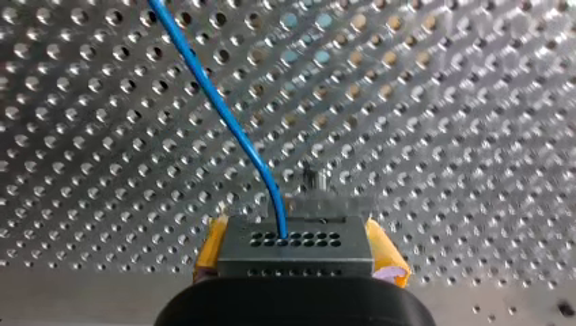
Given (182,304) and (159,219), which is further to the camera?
(159,219)

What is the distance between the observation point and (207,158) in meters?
0.28

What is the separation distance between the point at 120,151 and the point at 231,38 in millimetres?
111

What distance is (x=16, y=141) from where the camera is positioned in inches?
10.92

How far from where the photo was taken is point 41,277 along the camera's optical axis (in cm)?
33.9

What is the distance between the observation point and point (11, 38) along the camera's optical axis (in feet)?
0.80

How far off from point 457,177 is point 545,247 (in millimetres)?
97

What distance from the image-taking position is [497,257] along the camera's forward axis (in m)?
0.31

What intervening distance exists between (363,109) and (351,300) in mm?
194

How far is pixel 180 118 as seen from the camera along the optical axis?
0.27m

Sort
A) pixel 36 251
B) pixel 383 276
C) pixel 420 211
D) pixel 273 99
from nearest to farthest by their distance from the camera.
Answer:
pixel 383 276
pixel 273 99
pixel 420 211
pixel 36 251

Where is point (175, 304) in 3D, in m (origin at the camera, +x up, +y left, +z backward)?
(-0.026, 0.023, -0.082)

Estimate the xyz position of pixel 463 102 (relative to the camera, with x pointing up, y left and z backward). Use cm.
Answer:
(4.4, -10.8, -25.4)

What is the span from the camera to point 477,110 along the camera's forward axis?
0.26 m

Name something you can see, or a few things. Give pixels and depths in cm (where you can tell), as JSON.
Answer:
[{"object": "dark grey connector", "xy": [295, 241], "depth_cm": 11.4}, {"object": "blue cable", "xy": [224, 114]}]

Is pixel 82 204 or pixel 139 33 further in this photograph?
pixel 82 204

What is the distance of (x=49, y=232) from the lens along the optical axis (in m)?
0.32

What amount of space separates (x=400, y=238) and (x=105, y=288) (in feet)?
0.80
